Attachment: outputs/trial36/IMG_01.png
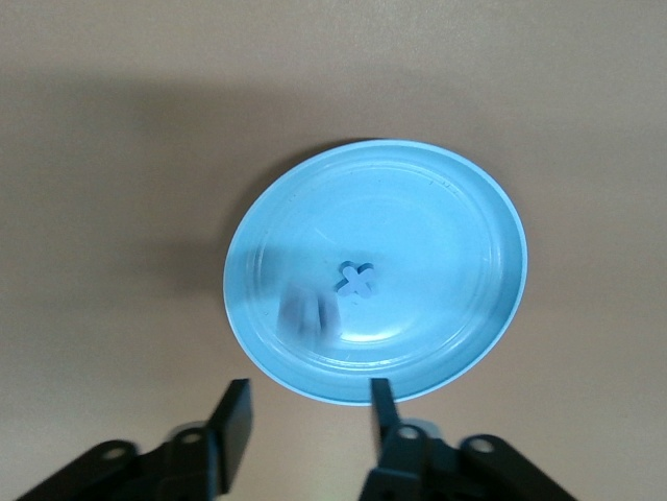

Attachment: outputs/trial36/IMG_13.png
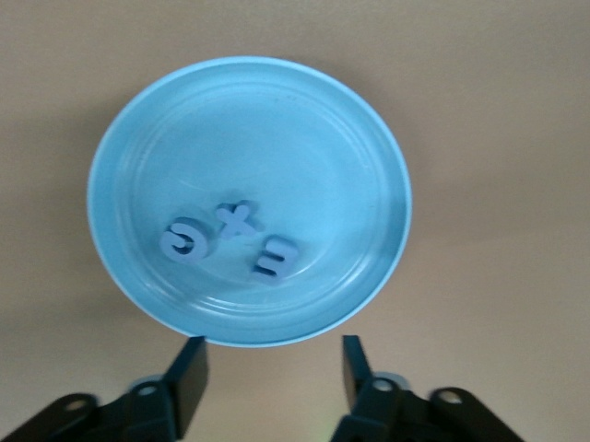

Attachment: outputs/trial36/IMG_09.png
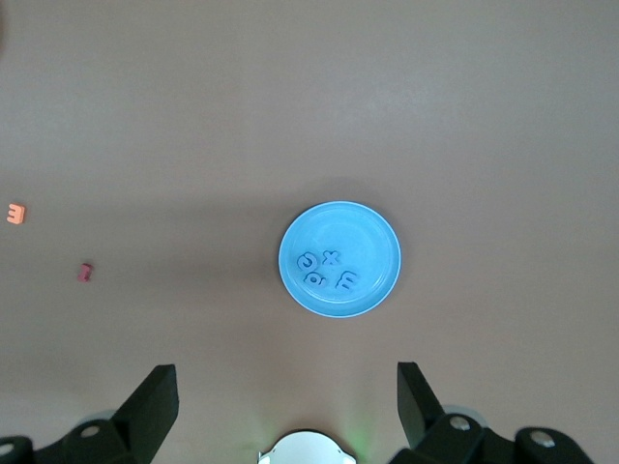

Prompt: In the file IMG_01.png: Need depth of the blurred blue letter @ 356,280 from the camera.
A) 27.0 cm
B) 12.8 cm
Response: A) 27.0 cm

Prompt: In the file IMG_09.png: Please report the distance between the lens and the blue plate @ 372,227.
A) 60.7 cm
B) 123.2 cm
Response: A) 60.7 cm

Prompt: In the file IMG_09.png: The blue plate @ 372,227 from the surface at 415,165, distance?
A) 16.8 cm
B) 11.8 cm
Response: B) 11.8 cm

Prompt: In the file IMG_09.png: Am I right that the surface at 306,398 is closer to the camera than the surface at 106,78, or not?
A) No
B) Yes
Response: A) No

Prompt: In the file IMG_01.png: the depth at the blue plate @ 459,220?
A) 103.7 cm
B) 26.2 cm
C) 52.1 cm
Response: B) 26.2 cm

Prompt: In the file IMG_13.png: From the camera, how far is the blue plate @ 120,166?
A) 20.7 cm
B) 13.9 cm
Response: A) 20.7 cm

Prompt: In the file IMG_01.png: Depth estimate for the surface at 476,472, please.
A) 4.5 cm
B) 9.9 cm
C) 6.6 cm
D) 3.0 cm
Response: B) 9.9 cm

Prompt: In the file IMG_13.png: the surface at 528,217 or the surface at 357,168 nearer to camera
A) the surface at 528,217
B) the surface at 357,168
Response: B) the surface at 357,168

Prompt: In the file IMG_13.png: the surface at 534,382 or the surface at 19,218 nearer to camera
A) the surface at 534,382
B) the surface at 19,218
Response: B) the surface at 19,218

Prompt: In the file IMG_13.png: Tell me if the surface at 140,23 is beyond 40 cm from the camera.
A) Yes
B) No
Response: B) No

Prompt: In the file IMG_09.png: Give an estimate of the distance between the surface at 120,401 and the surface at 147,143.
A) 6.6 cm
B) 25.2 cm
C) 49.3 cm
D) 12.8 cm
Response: C) 49.3 cm

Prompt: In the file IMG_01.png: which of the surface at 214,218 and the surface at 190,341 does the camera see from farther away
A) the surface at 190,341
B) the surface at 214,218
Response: A) the surface at 190,341

